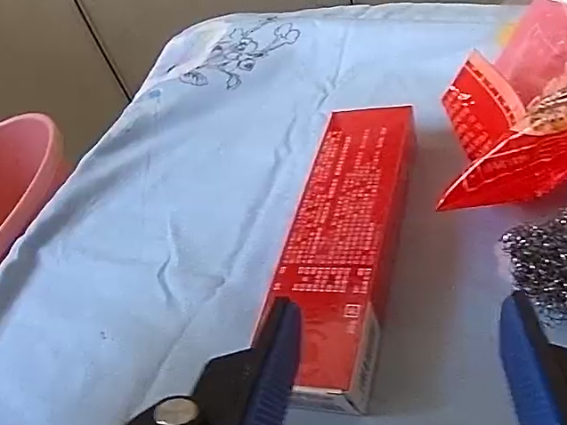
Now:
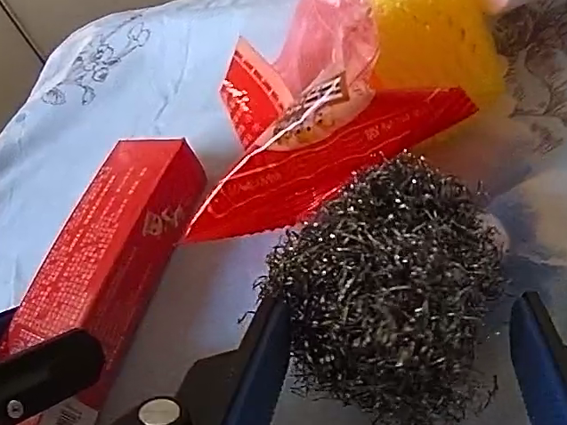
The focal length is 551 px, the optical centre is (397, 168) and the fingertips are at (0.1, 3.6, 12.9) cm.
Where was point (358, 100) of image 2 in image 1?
out of view
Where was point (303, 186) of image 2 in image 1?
[542, 167]
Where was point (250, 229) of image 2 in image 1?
[494, 201]
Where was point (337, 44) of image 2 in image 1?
out of view
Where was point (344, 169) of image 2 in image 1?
out of view
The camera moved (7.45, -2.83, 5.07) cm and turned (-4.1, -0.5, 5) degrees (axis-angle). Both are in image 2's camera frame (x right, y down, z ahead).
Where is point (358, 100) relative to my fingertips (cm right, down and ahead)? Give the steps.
In image 1: out of view, so can't triangulate
Depth by eye ≈ 12.6 cm
Right of the camera = (x − centre x) × depth / focal length = (358 − 397) × 12.6 / 551 = -0.9 cm
Down from the camera = (y − centre y) × depth / focal length = (100 − 168) × 12.6 / 551 = -1.6 cm
From the fingertips = (right, down, depth) − fingertips = (-0.9, -1.6, 12.6) − (0.1, 3.6, 12.9) = (-1.0, -5.2, -0.3) cm
Would closing now pinch that exact spot? no
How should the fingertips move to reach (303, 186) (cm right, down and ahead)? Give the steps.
In image 1: (542, 167)
Lens distortion: small
Without the rotation = (542, 167) rotated by (4.1, 0.5, -5) degrees = (545, 115)
Shift in x = 545 − 303 = 242 px
Pixels from centre = 545 − 397 = 148 px
Depth = (focal length × move right − pixels from centre × move ahead) / shift = (551 × 7.45 − 148 × 5.07) / 242 = (4104.95 − 750.36) / 242 = 3354.59 / 242 = 13.9 cm
Right of the camera = (x − centre x) × depth / focal length = (303 − 397) × 13.9 / 551 = -2.4 cm
Down from the camera = (y − centre y) × depth / focal length = (186 − 168) × 13.9 / 551 = 0.5 cm
From the fingertips = (right, down, depth) − fingertips = (-2.4, 0.5, 13.9) − (0.1, 3.6, 12.9) = (-2.5, -3.1, 1.0) cm
Would closing now pinch that exact spot? no
